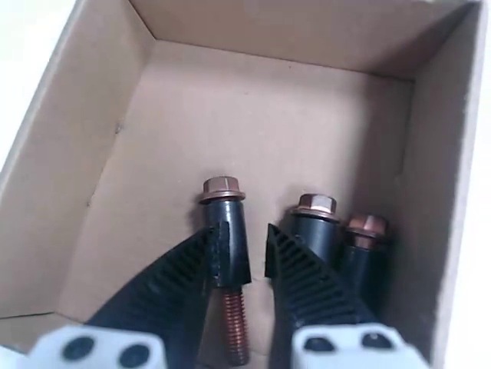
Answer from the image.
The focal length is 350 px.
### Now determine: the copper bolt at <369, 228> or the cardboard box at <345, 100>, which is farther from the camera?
cardboard box

